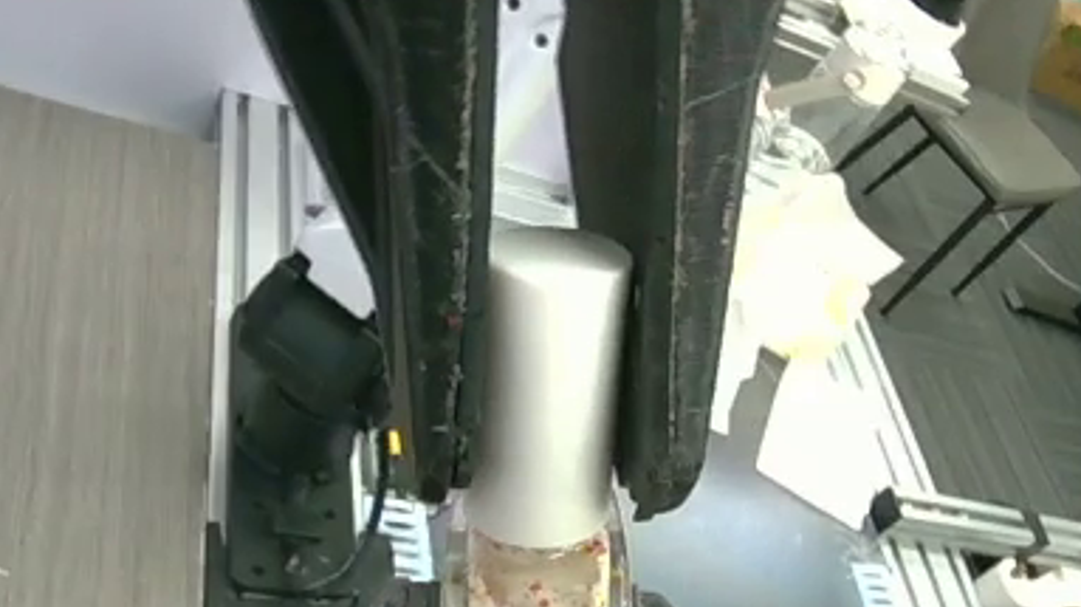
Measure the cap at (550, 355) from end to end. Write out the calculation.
Actual size ~ 3.2 cm
Endpoints: (534, 547), (562, 229)
Apparent size = sqrt((562 - 534)**2 + (547 - 229)**2) = 319 px
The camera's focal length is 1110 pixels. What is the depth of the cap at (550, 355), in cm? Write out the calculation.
Distance from the camera = focal length * actual size / apparent size = 1110 * 3.2 / 319 = 11.1 cm
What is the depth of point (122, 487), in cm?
58.2
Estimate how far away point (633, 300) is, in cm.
10.7
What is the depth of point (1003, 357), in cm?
294.3
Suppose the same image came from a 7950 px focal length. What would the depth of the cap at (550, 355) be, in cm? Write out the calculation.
Distance from the camera = focal length * actual size / apparent size = 7950 * 3.2 / 319 = 79.7 cm
